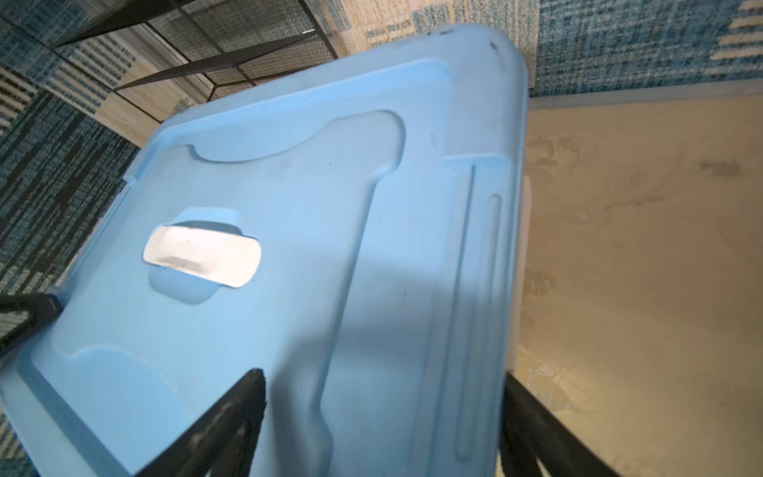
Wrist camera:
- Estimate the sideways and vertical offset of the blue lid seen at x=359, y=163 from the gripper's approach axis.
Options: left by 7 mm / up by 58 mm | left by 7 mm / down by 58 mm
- left by 7 mm / up by 58 mm
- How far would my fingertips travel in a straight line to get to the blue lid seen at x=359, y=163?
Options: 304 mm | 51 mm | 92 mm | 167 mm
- 92 mm
